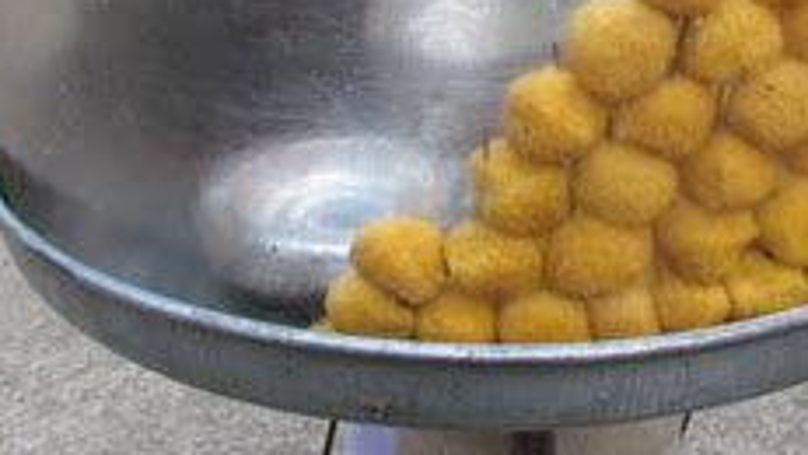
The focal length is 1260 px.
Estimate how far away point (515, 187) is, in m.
0.910
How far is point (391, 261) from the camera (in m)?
0.918
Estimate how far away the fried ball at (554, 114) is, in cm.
89.1
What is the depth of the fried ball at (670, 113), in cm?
89.5
